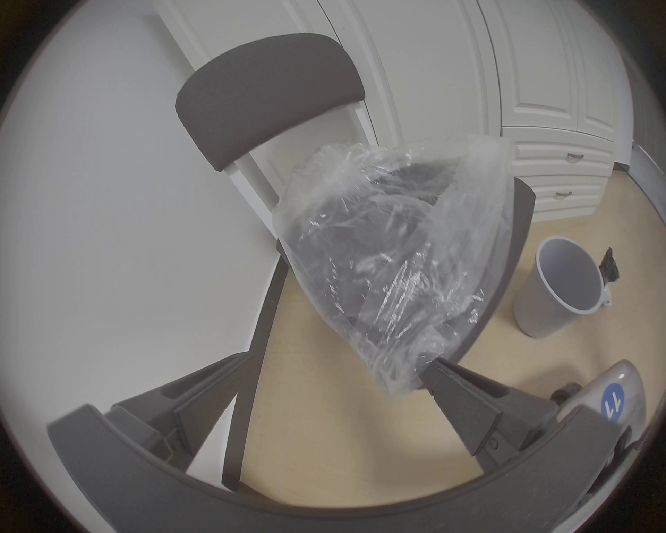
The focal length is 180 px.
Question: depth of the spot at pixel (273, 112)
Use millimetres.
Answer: The depth is 254 mm.

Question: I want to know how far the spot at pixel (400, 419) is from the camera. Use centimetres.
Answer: That's 39.8 cm.

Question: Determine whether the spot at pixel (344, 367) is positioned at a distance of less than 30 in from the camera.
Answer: Yes

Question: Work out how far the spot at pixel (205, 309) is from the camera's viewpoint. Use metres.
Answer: Its depth is about 0.528 m.

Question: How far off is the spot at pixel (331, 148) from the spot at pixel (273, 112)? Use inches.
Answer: Around 5.5 in.

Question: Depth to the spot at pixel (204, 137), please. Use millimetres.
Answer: About 218 mm from the camera.

